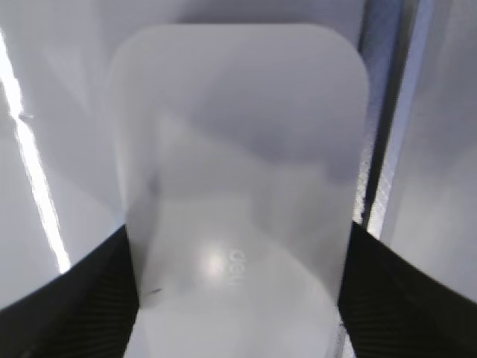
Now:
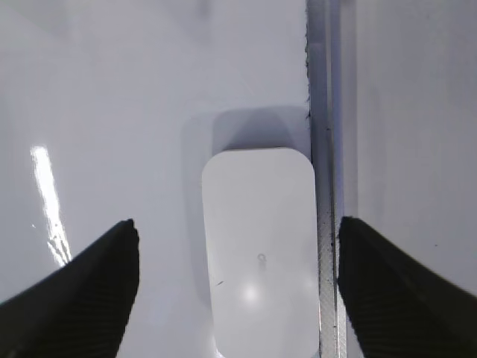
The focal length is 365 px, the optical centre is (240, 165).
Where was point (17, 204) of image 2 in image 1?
out of view
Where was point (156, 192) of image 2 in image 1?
[49, 94]
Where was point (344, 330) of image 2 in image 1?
hidden
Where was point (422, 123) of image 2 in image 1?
out of view
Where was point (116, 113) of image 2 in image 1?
out of view
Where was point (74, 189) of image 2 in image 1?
out of view
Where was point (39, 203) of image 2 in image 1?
out of view
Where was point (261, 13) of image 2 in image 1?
out of view
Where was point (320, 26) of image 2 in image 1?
out of view
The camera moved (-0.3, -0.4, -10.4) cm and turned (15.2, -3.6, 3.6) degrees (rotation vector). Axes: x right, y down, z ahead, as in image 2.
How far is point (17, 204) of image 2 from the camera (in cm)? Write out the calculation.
Same point in image 1: out of view, so can't triangulate
Depth ≈ 24.2 cm
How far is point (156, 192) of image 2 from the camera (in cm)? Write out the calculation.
Same point in image 1: (49, 94)
Lens distortion: small
With the camera's turn undone = (49, 94) rotated by (-15.2, 3.6, -3.6) degrees = (78, 203)
Shift in x = 78 − 156 = -78 px
Pixels from centre = 78 − 240 = -162 px
Depth = (focal length × move right − pixels from centre × move ahead) / shift = (365 × (-0.3) − (-162) × (-10.4)) / (-78) = (-109.5 − 1684.8) / (-78) = -1794.3 / (-78) = 23.0 cm
